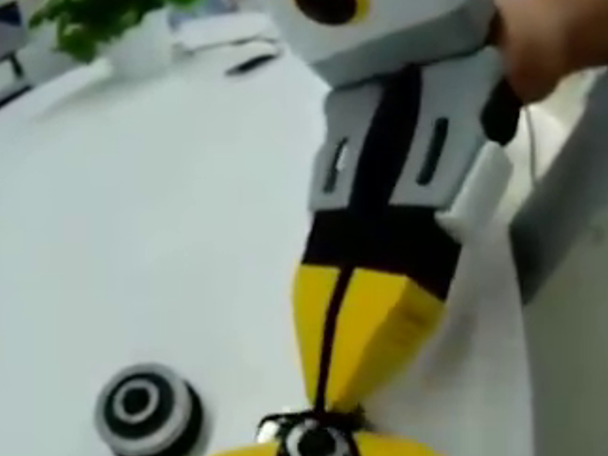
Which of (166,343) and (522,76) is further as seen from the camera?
(166,343)

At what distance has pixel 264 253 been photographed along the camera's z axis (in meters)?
0.229

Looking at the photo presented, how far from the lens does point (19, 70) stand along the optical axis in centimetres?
195.0

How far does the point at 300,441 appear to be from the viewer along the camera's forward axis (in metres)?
0.118

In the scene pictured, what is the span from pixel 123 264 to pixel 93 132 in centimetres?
32.1

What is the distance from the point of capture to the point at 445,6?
10.8 cm

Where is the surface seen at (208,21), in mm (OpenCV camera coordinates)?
(-392, -851, 1457)

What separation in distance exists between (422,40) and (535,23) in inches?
3.14

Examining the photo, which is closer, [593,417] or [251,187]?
[593,417]

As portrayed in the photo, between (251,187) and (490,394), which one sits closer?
(490,394)

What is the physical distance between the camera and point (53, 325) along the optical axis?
0.196 meters

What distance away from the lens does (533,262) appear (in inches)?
8.81

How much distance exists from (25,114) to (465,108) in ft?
3.040

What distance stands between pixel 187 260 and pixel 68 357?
0.295ft

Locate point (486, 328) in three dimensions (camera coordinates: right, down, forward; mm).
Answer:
(86, 46, 170)

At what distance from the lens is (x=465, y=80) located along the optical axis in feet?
0.395

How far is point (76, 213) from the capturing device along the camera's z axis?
297 millimetres

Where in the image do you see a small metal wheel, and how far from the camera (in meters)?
(315, 455), 0.117 meters
